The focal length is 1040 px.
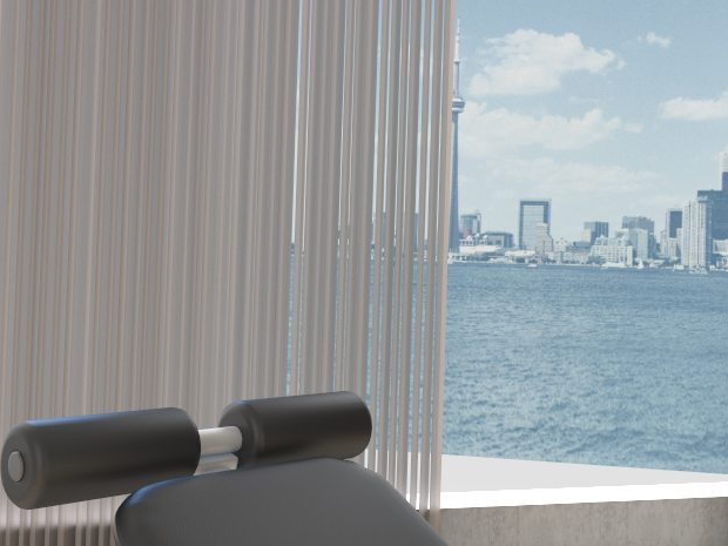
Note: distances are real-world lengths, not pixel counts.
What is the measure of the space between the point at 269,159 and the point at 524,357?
29.7 m

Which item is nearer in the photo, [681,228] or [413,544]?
[413,544]

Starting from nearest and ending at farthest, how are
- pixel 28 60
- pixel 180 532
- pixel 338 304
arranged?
pixel 180 532, pixel 28 60, pixel 338 304

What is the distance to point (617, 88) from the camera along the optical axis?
3099cm

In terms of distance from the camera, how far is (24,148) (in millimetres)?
2450

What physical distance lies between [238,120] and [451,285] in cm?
3001

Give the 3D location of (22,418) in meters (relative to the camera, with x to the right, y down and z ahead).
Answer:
(-0.79, 0.34, 2.49)

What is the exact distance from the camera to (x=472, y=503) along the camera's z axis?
2.86 metres

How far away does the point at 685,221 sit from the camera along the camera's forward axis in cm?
3044

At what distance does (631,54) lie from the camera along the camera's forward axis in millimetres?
30882

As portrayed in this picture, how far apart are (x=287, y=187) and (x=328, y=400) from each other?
1417mm

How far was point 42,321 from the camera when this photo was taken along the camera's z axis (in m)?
2.46

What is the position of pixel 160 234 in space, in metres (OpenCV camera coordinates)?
(-0.49, -0.09, 2.52)

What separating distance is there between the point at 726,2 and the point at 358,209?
30.5m

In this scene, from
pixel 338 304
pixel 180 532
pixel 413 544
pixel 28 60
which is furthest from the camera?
pixel 338 304

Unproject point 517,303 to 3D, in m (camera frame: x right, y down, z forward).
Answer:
(4.71, 0.94, 31.83)

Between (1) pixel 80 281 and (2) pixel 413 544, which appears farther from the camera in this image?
(1) pixel 80 281

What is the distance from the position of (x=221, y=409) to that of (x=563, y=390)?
29725mm

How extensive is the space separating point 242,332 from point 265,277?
0.15 metres

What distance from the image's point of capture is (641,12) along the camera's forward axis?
101 ft

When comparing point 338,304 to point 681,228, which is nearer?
point 338,304

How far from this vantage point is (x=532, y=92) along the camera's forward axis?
1249 inches

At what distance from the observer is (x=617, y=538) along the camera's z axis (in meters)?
2.92
